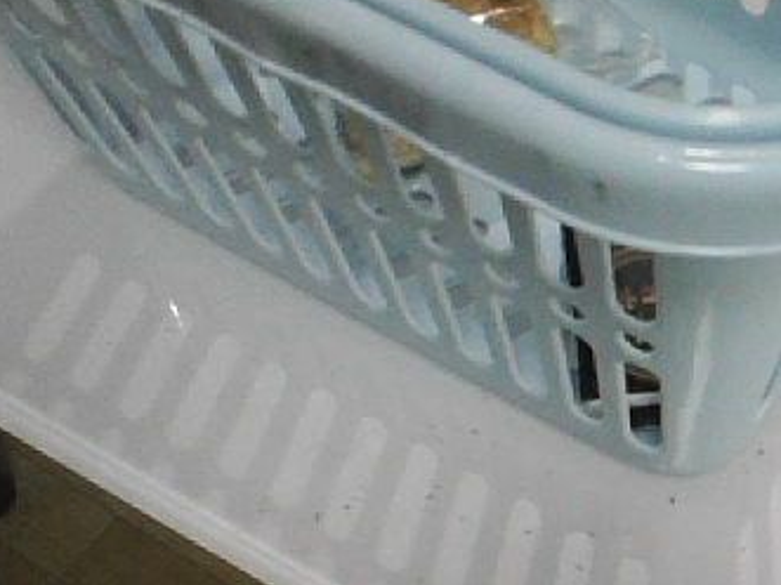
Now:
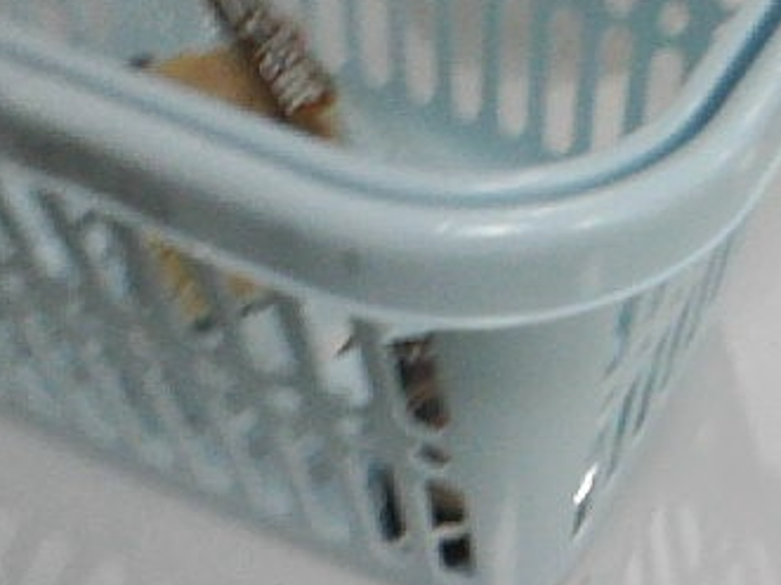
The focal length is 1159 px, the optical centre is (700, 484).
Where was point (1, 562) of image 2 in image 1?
[235, 383]
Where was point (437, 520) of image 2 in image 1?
[630, 388]
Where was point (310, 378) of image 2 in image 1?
[528, 261]
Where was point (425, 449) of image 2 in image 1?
[630, 336]
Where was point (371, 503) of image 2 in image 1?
[571, 368]
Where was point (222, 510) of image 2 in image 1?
[430, 352]
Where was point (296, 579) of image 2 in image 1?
[493, 423]
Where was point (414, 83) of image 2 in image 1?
out of view
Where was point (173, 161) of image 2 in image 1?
[440, 79]
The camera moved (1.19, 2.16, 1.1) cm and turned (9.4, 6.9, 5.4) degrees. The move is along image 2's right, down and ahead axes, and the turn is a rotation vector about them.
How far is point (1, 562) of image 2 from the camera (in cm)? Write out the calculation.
Match in image 1: (235, 383)
Lens distortion: too large to triangulate
Depth by eye ≈ 35.0 cm
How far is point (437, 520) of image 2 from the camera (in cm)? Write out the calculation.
Match in image 1: (630, 388)
Lens distortion: small
Corrected for the turn = (630, 388) rotated by (-9.4, -6.9, -5.4) degrees = (488, 592)
Parallax in y = 592 − 520 = 72 px
Pixels from centre = 592 − 484 = 108 px
Depth = (focal length × move down − pixels from centre × move ahead) ÷ parallax = (1159 × 2.16 − 108 × 1.1) ÷ 72 = (2503.44 − 118.8) ÷ 72 = 2384.64 ÷ 72 = 33.1 cm
